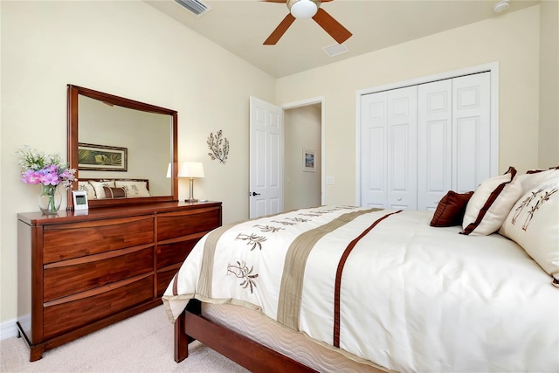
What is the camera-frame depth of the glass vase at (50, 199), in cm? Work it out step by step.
Opposite edges: (50, 185), (50, 214)
Actual size across the view: about 20.6 cm
Size in pixels = 214 - 185 = 29 px
Focal length: about 260 px
Depth = focal length * actual size / size in pixels = 260 * 20.6 / 29 = 184.7 cm
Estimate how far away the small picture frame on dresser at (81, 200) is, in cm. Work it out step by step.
Opposite edges: (80, 190), (80, 210)
Actual size across the view: about 15.9 cm
Size in pixels = 210 - 190 = 20 px
Depth = focal length * actual size / size in pixels = 260 * 15.9 / 20 = 206.7 cm
